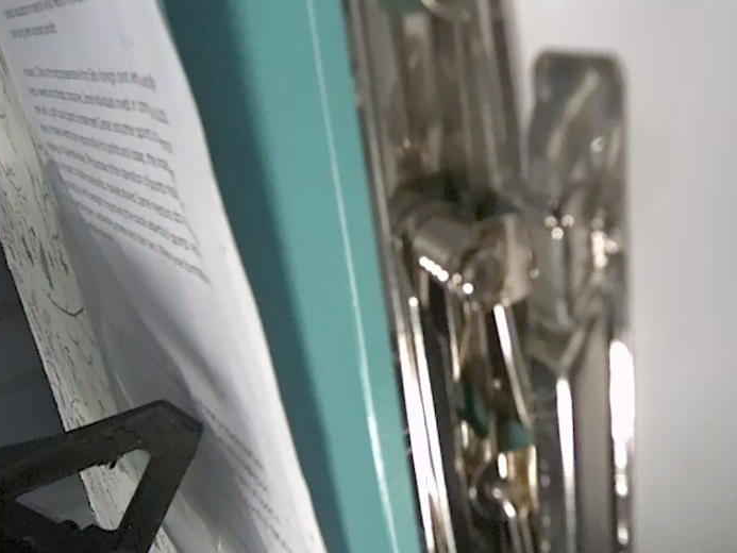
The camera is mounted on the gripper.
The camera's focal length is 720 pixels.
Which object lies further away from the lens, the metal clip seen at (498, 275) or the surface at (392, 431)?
The surface at (392, 431)
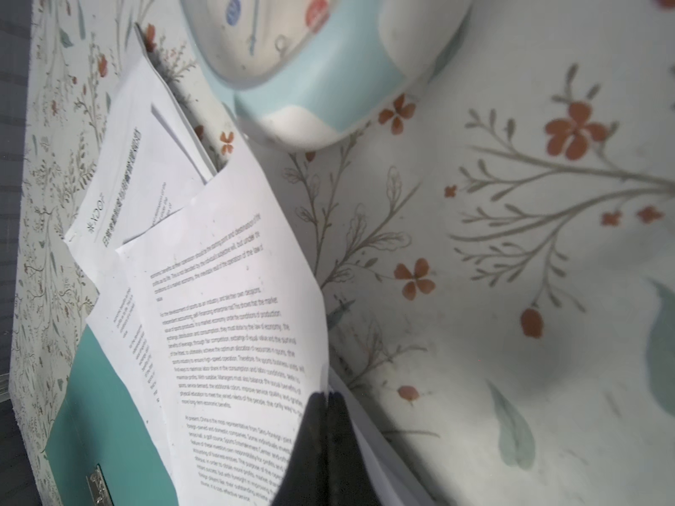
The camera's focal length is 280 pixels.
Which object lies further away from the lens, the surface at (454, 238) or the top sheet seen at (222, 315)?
The top sheet seen at (222, 315)
